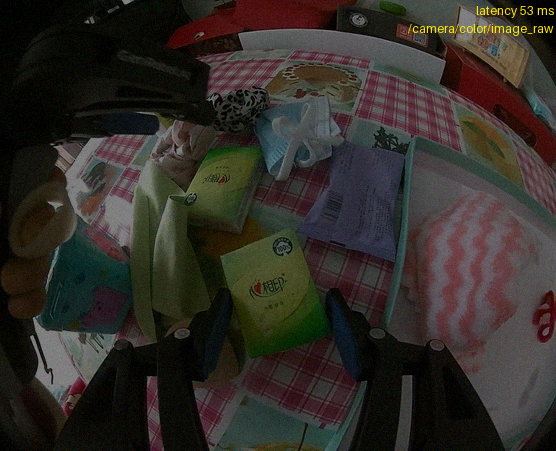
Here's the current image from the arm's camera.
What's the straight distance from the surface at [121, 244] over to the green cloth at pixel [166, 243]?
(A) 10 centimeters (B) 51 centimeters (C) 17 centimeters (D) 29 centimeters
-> (A) 10 centimeters
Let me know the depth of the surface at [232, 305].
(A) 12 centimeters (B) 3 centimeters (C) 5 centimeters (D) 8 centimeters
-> (A) 12 centimeters
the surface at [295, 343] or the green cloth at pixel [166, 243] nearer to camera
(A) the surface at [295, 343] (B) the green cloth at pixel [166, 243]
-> (A) the surface at [295, 343]
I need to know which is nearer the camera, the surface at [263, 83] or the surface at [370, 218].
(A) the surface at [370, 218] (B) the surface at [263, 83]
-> (A) the surface at [370, 218]
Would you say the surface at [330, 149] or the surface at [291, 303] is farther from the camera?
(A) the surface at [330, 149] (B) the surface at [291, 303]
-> (A) the surface at [330, 149]
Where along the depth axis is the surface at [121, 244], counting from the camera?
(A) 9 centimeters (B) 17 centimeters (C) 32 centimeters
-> (B) 17 centimeters
